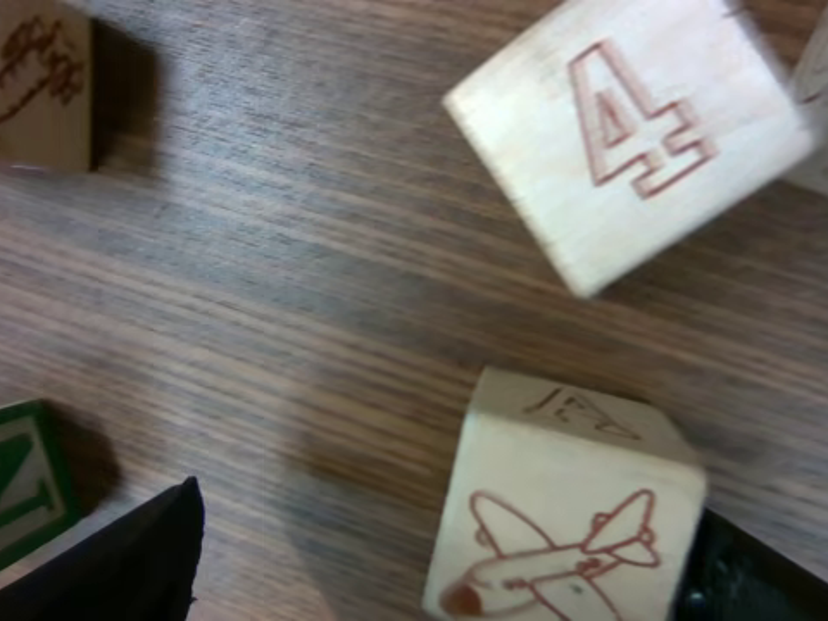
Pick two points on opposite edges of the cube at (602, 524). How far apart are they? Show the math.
Physical size ≈ 3.1 cm
Edge pixels: (448, 489), (690, 545)
Size in pixels = √((690 - 448)² + (545 - 489)²) = 248 px
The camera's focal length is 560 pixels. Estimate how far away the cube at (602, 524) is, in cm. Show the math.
Depth = focal length · physical size / size in pixels = 560 · 3.1 / 248 = 7.0 cm
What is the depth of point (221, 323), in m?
0.110
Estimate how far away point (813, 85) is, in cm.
7.4
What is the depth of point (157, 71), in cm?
10.6
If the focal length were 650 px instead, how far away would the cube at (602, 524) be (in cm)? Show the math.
Depth = focal length · physical size / size in pixels = 650 · 3.1 / 248 = 8.1 cm
